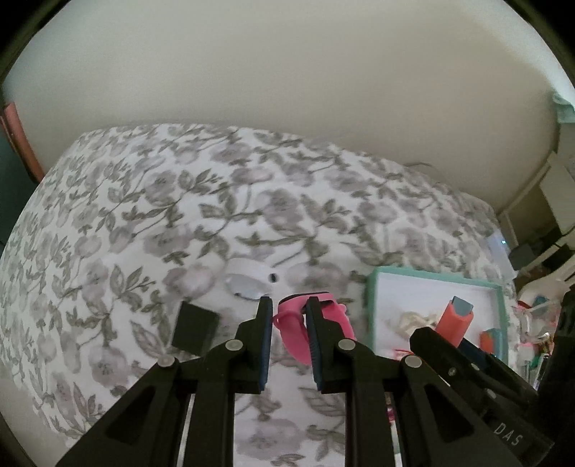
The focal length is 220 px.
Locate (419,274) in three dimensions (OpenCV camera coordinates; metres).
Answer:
(0.179, 0.037, 0.258)

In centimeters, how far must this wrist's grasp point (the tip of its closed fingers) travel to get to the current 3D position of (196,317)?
12.6

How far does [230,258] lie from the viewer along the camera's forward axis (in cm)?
26.6

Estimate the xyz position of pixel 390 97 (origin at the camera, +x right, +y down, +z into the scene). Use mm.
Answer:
(204, -295, 326)

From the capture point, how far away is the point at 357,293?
265 millimetres

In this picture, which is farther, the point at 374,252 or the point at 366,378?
the point at 374,252

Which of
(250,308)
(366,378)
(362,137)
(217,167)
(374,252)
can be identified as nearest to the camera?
(366,378)

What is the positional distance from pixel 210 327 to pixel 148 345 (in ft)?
0.30

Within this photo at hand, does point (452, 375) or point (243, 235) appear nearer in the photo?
point (452, 375)

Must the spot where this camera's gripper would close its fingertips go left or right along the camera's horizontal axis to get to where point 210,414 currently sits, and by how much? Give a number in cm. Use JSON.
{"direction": "left", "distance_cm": 2.2}

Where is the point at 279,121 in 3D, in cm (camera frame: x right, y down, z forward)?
(-1.6, -26.8, 42.0)

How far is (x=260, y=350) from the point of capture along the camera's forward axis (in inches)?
3.16

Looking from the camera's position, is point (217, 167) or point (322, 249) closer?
point (322, 249)

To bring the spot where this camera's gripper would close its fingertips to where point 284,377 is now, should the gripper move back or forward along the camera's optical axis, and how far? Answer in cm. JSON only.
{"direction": "forward", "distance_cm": 7.9}

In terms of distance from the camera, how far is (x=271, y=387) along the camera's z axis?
20.3 centimetres

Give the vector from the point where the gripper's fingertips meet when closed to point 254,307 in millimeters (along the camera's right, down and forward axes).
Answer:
(-37, 35, 115)

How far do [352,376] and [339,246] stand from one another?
0.756 feet

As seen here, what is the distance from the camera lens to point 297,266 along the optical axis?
27.4 cm

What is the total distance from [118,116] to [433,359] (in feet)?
2.58

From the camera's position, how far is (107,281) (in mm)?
231

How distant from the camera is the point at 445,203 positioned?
14.71 inches

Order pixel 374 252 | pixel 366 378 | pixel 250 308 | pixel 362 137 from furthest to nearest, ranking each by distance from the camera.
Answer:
pixel 362 137 → pixel 374 252 → pixel 250 308 → pixel 366 378

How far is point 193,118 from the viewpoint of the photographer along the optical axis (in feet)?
1.40

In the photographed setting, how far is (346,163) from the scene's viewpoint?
0.38 m

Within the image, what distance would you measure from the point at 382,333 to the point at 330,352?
7.84 inches

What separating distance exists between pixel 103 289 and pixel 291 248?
0.27 m

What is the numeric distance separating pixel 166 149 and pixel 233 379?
0.45 m
